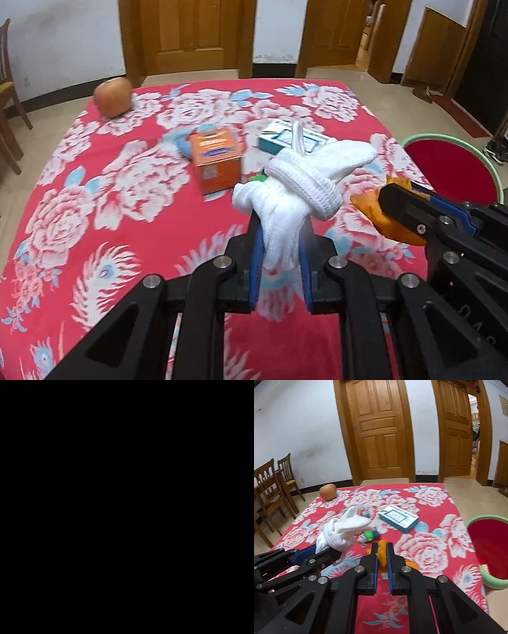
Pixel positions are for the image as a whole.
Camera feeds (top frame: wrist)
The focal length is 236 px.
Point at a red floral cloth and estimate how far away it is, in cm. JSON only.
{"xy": [95, 210], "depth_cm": 18.6}
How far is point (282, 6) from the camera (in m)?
1.39
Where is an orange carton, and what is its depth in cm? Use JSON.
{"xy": [216, 159], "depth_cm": 20.7}
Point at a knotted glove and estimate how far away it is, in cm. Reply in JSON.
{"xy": [302, 187], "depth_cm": 10.3}
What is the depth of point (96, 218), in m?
0.18
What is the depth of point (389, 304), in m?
0.06
